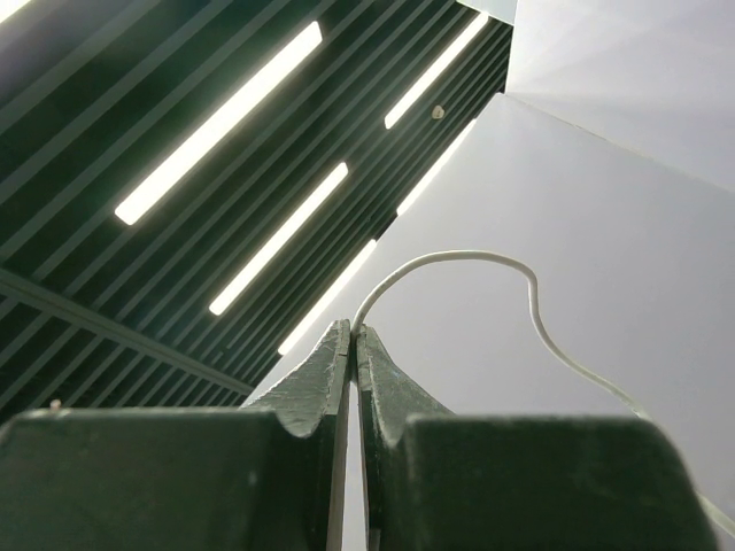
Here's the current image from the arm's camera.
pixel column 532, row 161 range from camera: 90.6 centimeters.
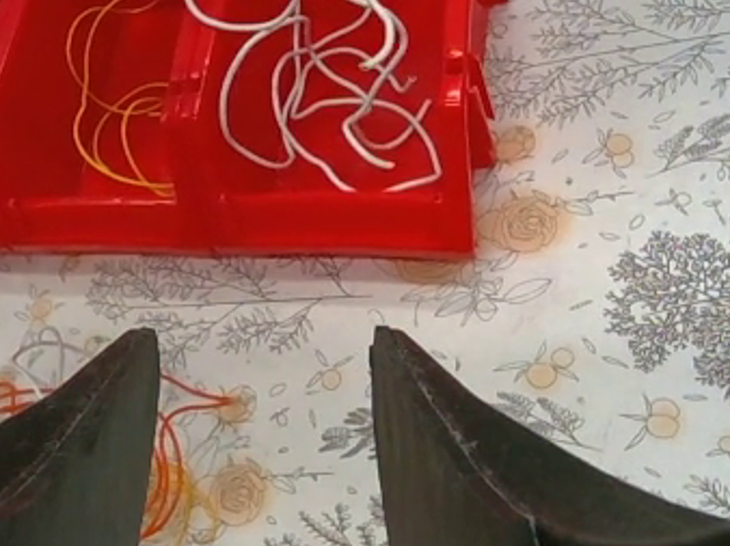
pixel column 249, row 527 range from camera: 36.4 centimeters.
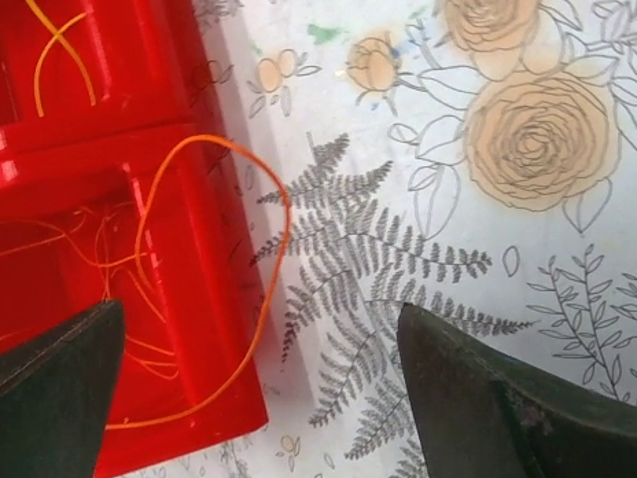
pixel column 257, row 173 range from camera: 21.7 centimeters.
